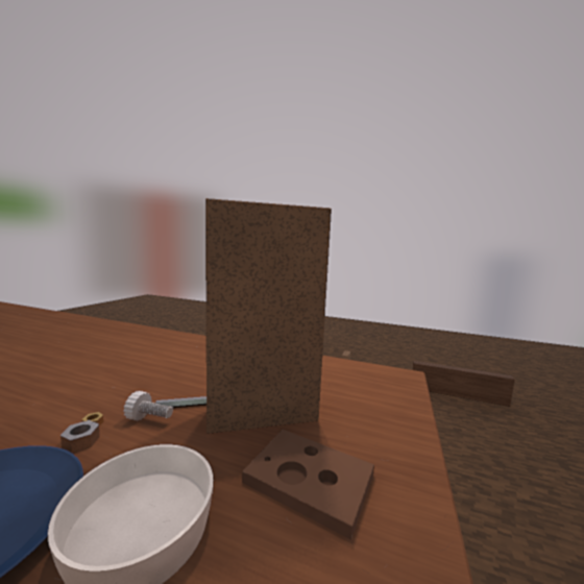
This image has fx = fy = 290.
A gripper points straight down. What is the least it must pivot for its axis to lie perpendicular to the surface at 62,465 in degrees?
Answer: 28
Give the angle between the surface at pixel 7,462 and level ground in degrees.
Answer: 26
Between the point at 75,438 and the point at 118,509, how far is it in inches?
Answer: 4
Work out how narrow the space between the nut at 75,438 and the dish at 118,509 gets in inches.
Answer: 3
